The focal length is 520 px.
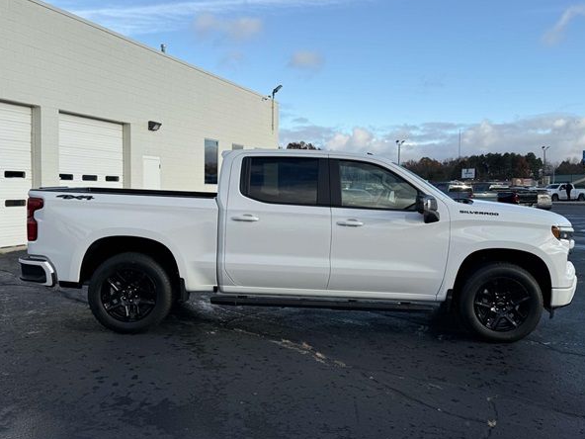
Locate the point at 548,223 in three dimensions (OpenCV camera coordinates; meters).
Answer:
(2.63, 0.05, 5.35)

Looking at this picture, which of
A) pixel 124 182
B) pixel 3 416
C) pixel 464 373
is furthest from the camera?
pixel 124 182

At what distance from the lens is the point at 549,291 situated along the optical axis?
17.9 ft

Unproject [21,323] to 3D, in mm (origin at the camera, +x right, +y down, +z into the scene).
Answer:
(-3130, 1203, 6086)

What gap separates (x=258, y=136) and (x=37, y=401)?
21.2 metres

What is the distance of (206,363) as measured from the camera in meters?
4.87

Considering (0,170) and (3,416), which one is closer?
(3,416)

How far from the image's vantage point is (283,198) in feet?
18.3

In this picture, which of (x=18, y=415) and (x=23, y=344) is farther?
(x=23, y=344)

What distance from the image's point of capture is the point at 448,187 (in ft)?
79.9

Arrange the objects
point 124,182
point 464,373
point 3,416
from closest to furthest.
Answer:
point 3,416, point 464,373, point 124,182

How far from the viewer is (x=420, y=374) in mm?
4685

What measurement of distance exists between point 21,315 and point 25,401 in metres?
2.72

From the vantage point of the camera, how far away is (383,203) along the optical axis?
5.50 m

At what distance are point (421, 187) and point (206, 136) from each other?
15693 millimetres

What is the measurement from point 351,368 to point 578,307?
14.1 feet

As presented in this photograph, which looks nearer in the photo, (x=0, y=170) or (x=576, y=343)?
(x=576, y=343)

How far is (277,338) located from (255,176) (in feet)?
5.77

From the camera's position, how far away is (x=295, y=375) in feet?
15.1

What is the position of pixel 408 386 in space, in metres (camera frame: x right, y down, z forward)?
(0.98, 1.41, 4.42)

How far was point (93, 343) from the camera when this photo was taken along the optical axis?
213 inches

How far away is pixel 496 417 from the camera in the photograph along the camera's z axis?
3.87 meters

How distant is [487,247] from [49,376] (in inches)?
169
